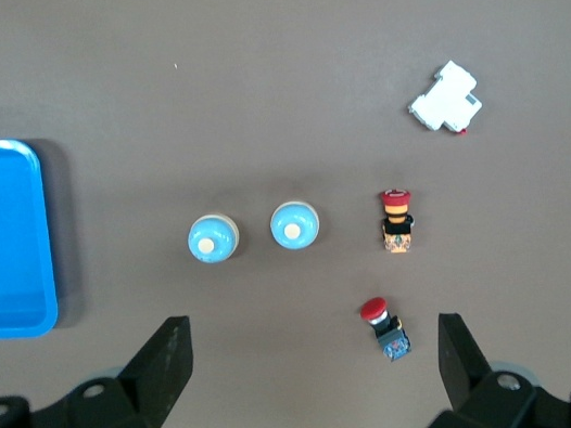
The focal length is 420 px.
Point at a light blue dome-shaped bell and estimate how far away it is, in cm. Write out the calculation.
Position in the image: (213, 238)
Edges: (188, 238), (238, 238)
Size in the image = 238 - 188 = 50 px
Real size ≈ 6.1 cm
Depth = focal length × real size / size in the image = 420 × 6.1 / 50 = 51.2 cm
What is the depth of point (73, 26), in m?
0.536
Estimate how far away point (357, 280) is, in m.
0.570
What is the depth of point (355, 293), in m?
0.572
